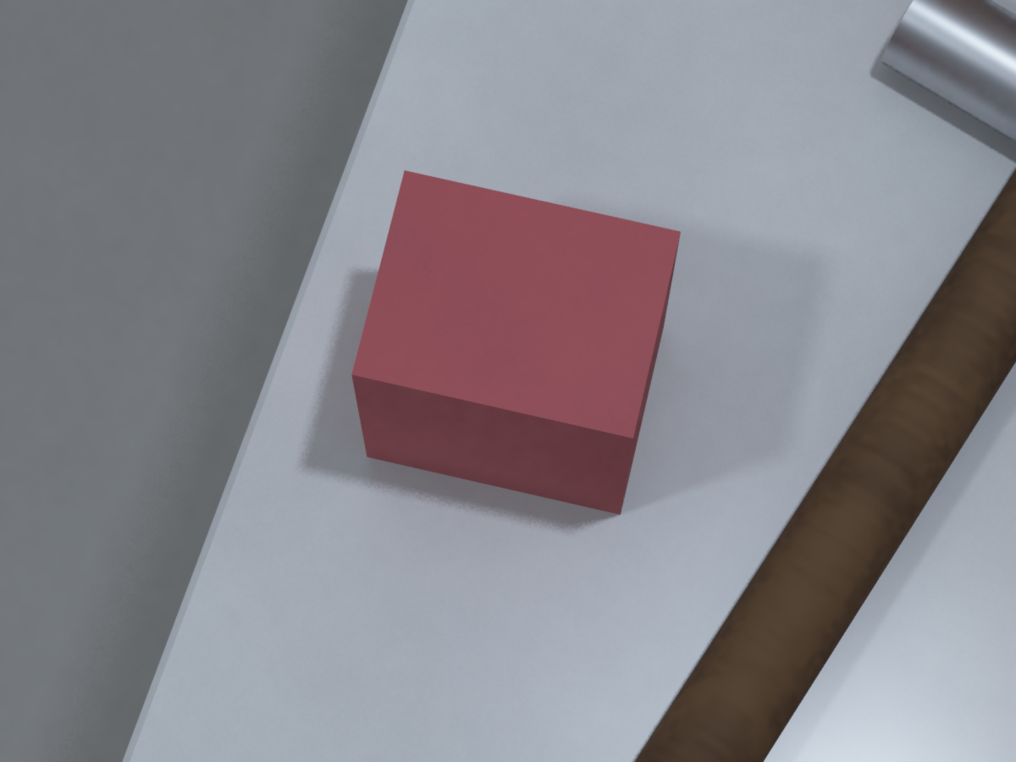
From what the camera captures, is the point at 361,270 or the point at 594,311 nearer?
the point at 594,311

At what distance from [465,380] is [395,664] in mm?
90

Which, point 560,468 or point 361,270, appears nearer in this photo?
point 560,468

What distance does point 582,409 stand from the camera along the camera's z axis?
25.20 inches

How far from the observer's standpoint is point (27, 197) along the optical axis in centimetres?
157.7

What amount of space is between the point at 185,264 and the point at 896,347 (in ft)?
2.92

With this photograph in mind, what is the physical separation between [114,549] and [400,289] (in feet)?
2.96

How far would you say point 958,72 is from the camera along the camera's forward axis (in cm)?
71.6

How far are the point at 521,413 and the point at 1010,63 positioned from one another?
6.40 inches

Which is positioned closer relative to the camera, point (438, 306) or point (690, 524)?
point (438, 306)

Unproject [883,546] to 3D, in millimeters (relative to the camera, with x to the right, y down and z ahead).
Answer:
(88, 39, 685)

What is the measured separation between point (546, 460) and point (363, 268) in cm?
8.2

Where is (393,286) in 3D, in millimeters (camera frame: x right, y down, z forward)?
(-25, -21, 648)

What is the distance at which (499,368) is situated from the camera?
642 mm

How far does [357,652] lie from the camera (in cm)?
70.0

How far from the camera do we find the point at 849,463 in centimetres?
68.8

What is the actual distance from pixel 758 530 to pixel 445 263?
11.3cm

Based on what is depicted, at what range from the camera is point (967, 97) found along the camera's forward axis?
28.32 inches

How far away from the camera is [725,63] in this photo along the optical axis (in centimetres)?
74.0

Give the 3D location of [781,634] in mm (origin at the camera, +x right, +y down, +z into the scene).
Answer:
(63, 58, 675)

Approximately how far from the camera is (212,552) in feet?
2.32
